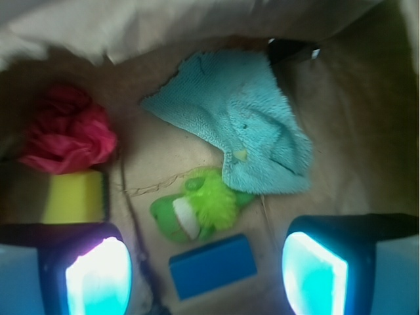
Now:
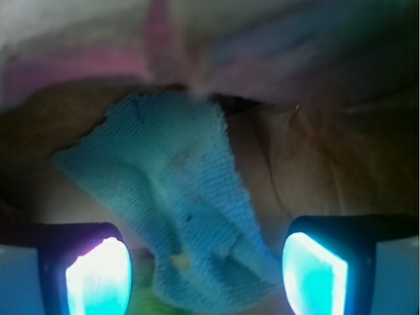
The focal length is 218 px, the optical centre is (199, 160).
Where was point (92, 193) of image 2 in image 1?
[172, 123]
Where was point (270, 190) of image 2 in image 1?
[298, 120]
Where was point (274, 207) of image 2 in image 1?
[301, 133]
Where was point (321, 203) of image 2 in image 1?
[337, 126]
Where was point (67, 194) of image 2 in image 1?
[151, 128]
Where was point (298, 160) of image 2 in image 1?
[318, 96]
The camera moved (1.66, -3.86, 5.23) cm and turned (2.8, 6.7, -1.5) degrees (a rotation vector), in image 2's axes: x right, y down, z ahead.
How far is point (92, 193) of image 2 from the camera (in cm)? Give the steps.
In image 1: (172, 123)
Lens distortion: small
Corrected for the turn = (172, 123) rotated by (-2.8, -6.7, 1.5) degrees = (147, 132)
Disparity in y = 132 − 193 = -61 px
Pixels from centre = 132 − 160 = -28 px
Depth = (focal length × move down − pixels from centre × move ahead) / disparity = (218 × (-3.86) − (-28) × 5.23) / (-61) = (-841.48 − (-146.44)) / (-61) = -695.04 / (-61) = 11.4 cm
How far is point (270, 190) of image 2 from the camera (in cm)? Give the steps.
In image 1: (298, 120)
Lens distortion: small
Corrected for the turn = (298, 120) rotated by (-2.8, -6.7, 1.5) degrees = (269, 135)
Disparity in y = 135 − 190 = -55 px
Pixels from centre = 135 − 160 = -25 px
Depth = (focal length × move down − pixels from centre × move ahead) / disparity = (218 × (-3.86) − (-25) × 5.23) / (-55) = (-841.48 − (-130.75)) / (-55) = -710.73 / (-55) = 12.9 cm
